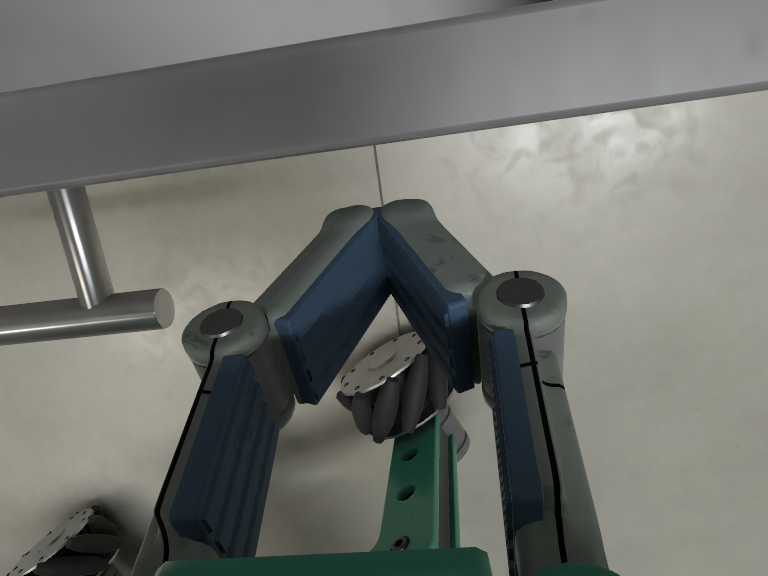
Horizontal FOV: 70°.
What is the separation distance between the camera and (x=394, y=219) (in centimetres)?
11.8

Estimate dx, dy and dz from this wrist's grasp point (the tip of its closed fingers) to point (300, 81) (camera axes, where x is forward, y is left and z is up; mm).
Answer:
(-35, 14, 29)

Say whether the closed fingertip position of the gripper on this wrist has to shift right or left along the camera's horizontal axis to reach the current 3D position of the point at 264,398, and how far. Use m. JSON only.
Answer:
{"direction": "left", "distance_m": 0.022}

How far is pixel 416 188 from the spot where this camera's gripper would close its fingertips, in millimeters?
410

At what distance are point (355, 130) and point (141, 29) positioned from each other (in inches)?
12.00

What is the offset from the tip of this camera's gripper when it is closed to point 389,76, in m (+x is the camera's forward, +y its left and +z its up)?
(-0.037, -0.001, 0.029)

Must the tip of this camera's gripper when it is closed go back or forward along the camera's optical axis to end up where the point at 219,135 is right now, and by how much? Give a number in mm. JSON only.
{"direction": "back", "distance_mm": 31}

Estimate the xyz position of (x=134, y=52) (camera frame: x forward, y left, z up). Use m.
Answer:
(0.335, 0.152, 0.143)

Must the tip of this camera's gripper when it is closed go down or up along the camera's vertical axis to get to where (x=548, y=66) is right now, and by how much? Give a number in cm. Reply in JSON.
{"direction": "up", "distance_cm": 3.0}

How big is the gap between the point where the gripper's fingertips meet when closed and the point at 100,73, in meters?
0.304

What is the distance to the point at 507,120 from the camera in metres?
0.091

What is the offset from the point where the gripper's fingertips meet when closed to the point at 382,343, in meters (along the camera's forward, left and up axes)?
(0.446, 0.002, -0.063)

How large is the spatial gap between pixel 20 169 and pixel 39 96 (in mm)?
14

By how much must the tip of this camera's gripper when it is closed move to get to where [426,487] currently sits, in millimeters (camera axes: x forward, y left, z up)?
(274, -31, -151)

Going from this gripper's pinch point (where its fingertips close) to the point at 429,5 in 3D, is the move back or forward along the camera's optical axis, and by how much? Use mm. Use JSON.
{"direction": "forward", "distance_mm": 186}

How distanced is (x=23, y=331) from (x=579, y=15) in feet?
0.537

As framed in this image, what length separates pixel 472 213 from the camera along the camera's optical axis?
1.730 feet

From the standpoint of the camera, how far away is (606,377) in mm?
561

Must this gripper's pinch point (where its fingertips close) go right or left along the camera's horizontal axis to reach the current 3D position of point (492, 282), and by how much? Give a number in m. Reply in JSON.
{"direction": "right", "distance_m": 0.019}

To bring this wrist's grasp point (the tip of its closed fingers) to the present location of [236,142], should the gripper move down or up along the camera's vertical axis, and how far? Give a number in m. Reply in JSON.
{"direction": "up", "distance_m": 0.020}
